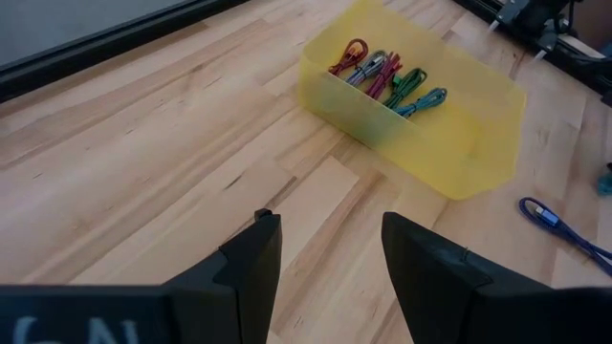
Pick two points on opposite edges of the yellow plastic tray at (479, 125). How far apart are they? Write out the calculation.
True span ≈ 25.4 cm
Edges: (317, 37), (515, 160)
Span in pixels = √((515 - 317)² + (160 - 37)²) = 233 px
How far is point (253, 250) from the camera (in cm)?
7.4
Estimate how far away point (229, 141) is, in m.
0.33
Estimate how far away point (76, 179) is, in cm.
26.8
